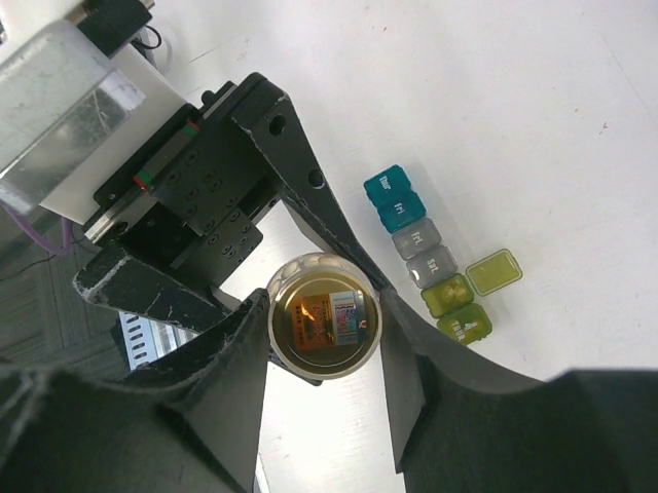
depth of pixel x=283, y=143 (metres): 0.154
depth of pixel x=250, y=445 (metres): 0.106
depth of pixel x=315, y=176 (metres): 0.175
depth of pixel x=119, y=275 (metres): 0.135
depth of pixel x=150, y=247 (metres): 0.169
